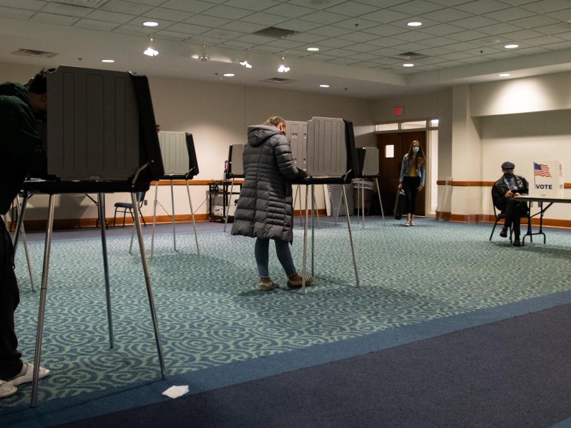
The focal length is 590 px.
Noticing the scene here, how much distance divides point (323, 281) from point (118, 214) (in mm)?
7601

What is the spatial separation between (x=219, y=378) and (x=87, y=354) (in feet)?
3.07

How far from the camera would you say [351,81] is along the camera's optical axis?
502 inches

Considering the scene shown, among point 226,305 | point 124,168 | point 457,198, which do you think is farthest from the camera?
point 457,198

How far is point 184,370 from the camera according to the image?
3.20 metres

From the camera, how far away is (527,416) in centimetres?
256

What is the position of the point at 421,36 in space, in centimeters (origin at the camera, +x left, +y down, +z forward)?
(-221, -290, 950)

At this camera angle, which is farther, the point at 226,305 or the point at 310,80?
the point at 310,80

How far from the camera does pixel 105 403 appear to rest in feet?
9.06

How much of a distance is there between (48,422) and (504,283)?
4457 mm

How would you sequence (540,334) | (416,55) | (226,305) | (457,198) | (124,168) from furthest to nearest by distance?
(457,198)
(416,55)
(226,305)
(540,334)
(124,168)

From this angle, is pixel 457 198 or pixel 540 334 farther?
pixel 457 198

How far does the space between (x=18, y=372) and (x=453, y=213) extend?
11.5 m

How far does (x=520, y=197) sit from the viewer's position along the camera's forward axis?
27.4ft

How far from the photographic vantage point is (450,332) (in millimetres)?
3913

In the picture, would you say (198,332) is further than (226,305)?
No

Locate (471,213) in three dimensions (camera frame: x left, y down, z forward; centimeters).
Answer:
(-420, -1, 1316)

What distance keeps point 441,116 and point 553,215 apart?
11.8 ft

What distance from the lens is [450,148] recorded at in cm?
1386

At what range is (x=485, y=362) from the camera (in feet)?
10.8

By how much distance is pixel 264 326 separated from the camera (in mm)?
4123

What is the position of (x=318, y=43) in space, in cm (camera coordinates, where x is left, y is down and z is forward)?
(-57, -292, 1002)

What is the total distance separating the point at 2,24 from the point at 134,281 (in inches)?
197
